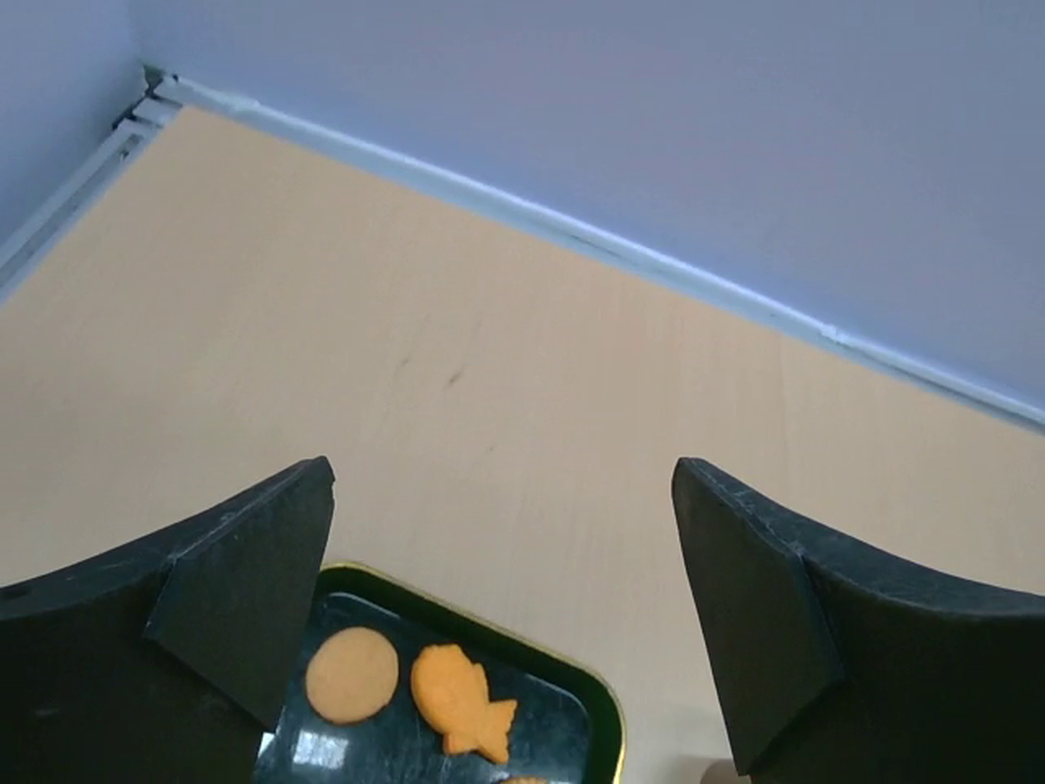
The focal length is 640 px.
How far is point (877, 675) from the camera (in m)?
0.065
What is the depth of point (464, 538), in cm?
36.1
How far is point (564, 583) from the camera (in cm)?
36.6
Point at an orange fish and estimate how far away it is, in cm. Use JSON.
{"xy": [448, 685], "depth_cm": 30.0}
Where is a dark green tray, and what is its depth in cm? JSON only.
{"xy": [567, 730], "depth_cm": 32.2}
